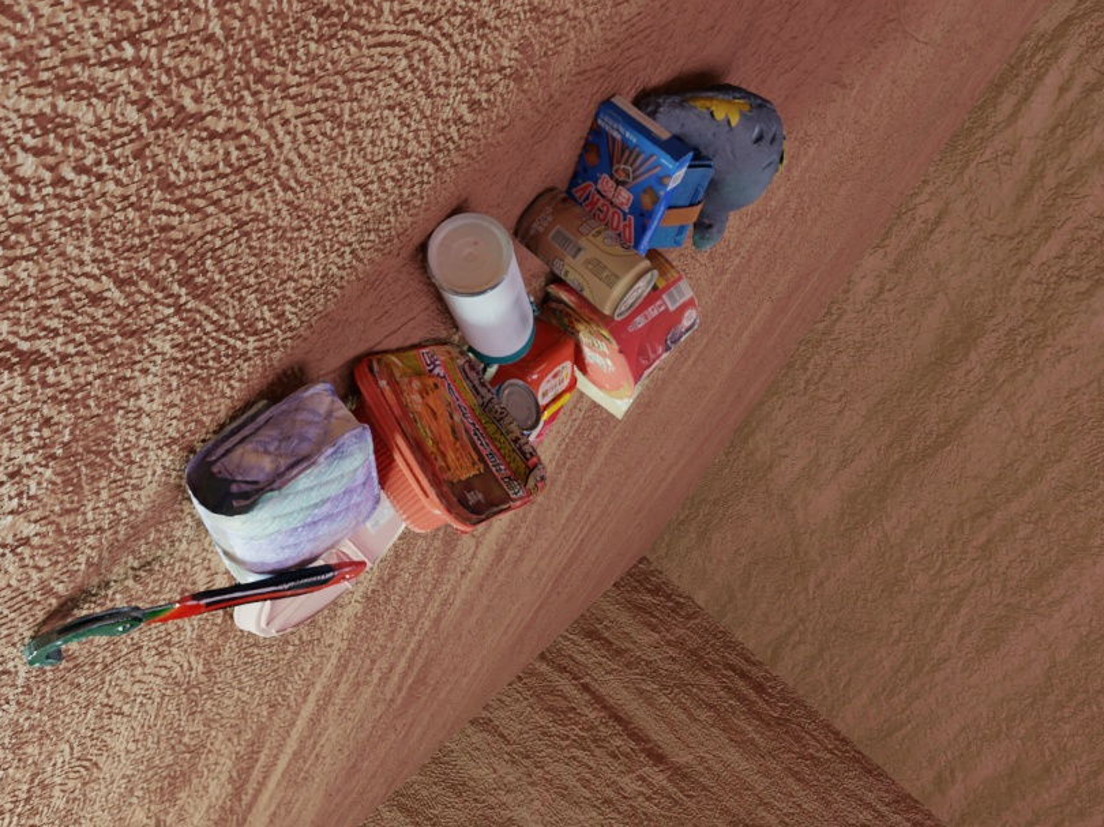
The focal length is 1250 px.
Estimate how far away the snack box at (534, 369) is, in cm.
126.6
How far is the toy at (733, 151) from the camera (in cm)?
123.6
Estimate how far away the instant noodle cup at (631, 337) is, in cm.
125.8
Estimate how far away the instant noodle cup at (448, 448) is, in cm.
105.5
